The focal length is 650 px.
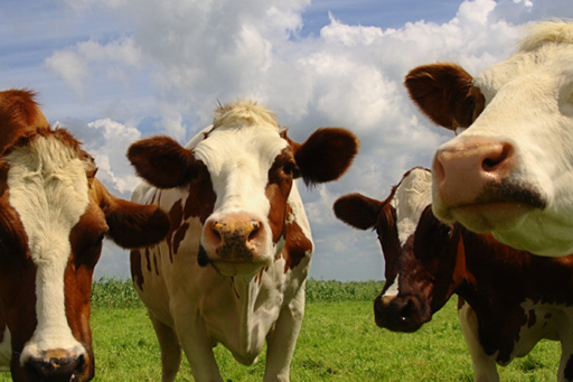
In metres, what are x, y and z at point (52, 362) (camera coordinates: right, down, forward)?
(-1.25, 0.91, 3.45)

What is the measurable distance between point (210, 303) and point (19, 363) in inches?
63.3

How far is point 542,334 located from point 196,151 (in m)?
3.36

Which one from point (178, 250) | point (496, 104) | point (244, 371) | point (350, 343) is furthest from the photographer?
point (350, 343)

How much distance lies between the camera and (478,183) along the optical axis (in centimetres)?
256

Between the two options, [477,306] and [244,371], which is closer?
[477,306]

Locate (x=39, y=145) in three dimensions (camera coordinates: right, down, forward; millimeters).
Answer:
(-1554, -288, 4112)

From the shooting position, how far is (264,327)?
5.08m

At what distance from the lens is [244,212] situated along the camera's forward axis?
12.7ft

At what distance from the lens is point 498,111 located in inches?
114

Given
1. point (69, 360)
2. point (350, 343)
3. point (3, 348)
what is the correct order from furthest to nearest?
point (350, 343) > point (3, 348) > point (69, 360)

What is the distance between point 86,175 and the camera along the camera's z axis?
4200mm

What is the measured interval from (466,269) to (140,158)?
279 cm

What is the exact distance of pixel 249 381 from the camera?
7.91 m

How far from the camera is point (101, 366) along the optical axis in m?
9.16

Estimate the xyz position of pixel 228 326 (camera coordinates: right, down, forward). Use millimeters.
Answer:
(-443, 1044, 4968)

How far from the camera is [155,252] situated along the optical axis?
227 inches

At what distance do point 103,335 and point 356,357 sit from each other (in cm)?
539

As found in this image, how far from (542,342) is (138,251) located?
7.29m

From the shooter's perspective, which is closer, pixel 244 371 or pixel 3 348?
pixel 3 348

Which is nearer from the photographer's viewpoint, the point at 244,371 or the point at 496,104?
the point at 496,104

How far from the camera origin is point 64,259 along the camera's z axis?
149 inches

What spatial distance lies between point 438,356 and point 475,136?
744 centimetres
